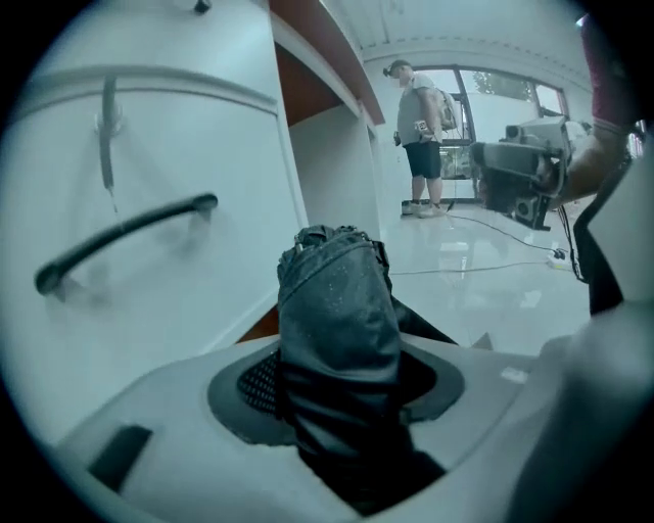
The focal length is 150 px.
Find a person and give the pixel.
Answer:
(420, 133)

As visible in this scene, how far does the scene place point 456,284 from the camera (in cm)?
46.9

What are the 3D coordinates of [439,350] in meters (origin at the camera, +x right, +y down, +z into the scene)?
(0.060, 0.051, 0.068)

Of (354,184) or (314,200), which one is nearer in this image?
(354,184)

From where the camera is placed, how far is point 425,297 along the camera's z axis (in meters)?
0.458

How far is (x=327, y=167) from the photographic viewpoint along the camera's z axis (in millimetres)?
610

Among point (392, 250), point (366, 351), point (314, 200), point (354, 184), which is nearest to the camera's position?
point (366, 351)

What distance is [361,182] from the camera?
0.592m

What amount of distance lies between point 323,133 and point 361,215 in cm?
39.2

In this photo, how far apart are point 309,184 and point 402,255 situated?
585mm

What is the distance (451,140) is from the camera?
5.998 feet

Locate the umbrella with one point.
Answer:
[336, 306]

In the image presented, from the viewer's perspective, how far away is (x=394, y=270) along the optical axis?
66.4 cm

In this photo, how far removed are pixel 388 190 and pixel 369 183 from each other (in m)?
0.979

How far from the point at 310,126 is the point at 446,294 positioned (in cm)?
85.5

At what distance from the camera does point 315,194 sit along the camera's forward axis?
0.691 metres

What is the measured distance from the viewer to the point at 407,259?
0.718m

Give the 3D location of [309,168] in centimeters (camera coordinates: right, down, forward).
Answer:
(-9.9, -41.8, 64.1)

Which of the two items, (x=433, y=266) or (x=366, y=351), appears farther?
(x=433, y=266)
